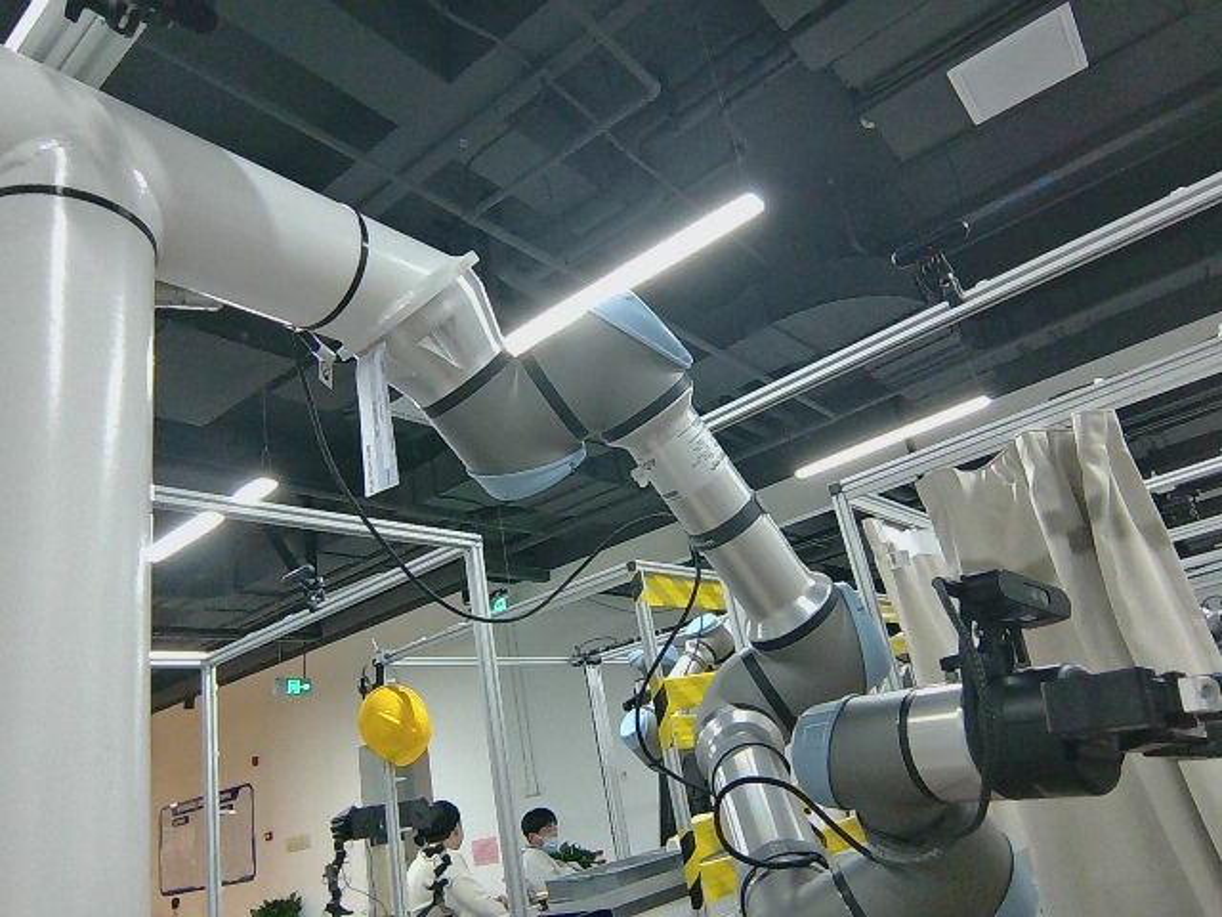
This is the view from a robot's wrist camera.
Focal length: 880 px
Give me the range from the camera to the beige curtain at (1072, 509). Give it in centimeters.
177.7 centimetres

